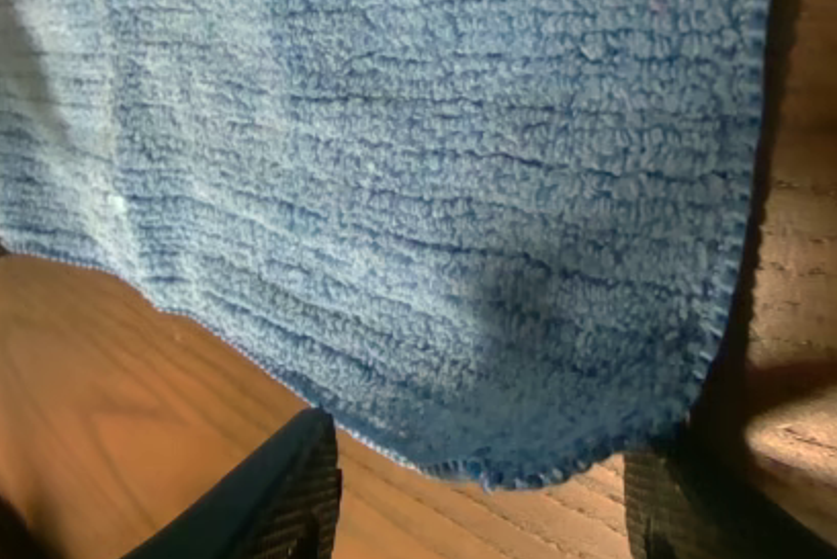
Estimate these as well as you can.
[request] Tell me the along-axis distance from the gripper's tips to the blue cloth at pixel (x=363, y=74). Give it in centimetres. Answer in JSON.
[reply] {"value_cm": 3.7}
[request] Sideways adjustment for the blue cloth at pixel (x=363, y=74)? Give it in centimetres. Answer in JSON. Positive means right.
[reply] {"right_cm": -1.9}
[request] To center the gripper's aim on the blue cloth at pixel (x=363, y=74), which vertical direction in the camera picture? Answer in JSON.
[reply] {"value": "up"}
